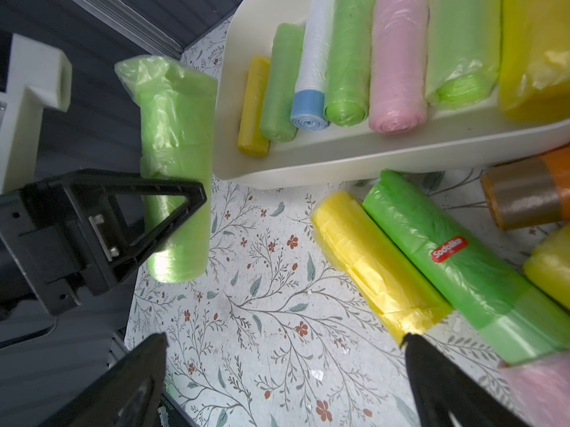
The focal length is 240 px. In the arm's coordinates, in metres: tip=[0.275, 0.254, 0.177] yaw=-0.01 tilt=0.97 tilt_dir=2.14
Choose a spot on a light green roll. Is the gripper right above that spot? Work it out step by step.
Light green roll: pixel (347, 97)
Going straight down, the gripper lands at: (387, 320)
Offset right in the picture ≈ -0.014 m
Offset up in the picture ≈ 0.192 m
Picture right, in the arm's axes = (cos(yaw), sin(yaw)) = (cos(-0.01), sin(-0.01)) = (1.000, -0.010)
Picture up, in the arm's axes = (-sin(yaw), cos(yaw)) = (0.010, 1.000)
Move = offset right × picture right + offset up × picture up = -0.014 × (1.000, -0.010) + 0.192 × (0.010, 1.000) = (-0.012, 0.192) m
New position = tip + move = (0.275, 0.254) + (-0.012, 0.192) = (0.263, 0.446) m
Length of the move = √((-0.012)² + 0.192²) = 0.192 m
Lined up (within 0.02 m)? 0.192 ≥ 0.02, so no
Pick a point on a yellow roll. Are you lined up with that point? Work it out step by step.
Yellow roll: pixel (409, 306)
Going straight down, the gripper lands at: (387, 320)
Offset right in the picture ≈ 0.018 m
Offset up in the picture ≈ 0.011 m
Picture right, in the arm's axes = (cos(yaw), sin(yaw)) = (cos(-0.01), sin(-0.01)) = (1.000, -0.010)
Picture up, in the arm's axes = (-sin(yaw), cos(yaw)) = (0.010, 1.000)
Move = offset right × picture right + offset up × picture up = 0.018 × (1.000, -0.010) + 0.011 × (0.010, 1.000) = (0.018, 0.011) m
New position = tip + move = (0.275, 0.254) + (0.018, 0.011) = (0.293, 0.265) m
Length of the move = √(0.018² + 0.011²) = 0.021 m
Lined up (within 0.02 m)? 0.021 ≥ 0.02, so no
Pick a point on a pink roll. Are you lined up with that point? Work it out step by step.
Pink roll: pixel (399, 18)
Going straight down, the gripper lands at: (387, 320)
Offset right in the picture ≈ 0.043 m
Offset up in the picture ≈ 0.241 m
Picture right, in the arm's axes = (cos(yaw), sin(yaw)) = (cos(-0.01), sin(-0.01)) = (1.000, -0.010)
Picture up, in the arm's axes = (-sin(yaw), cos(yaw)) = (0.010, 1.000)
Move = offset right × picture right + offset up × picture up = 0.043 × (1.000, -0.010) + 0.241 × (0.010, 1.000) = (0.045, 0.241) m
New position = tip + move = (0.275, 0.254) + (0.045, 0.241) = (0.320, 0.495) m
Length of the move = √(0.045² + 0.241²) = 0.245 m
Lined up (within 0.02 m)? 0.245 ≥ 0.02, so no
